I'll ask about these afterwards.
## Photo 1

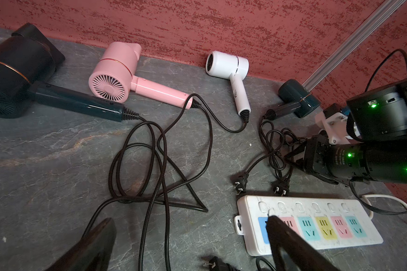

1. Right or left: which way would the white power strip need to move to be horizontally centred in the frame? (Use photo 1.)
left
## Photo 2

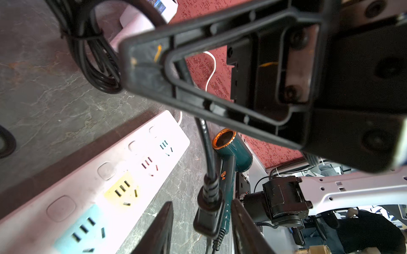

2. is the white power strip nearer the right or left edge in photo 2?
left
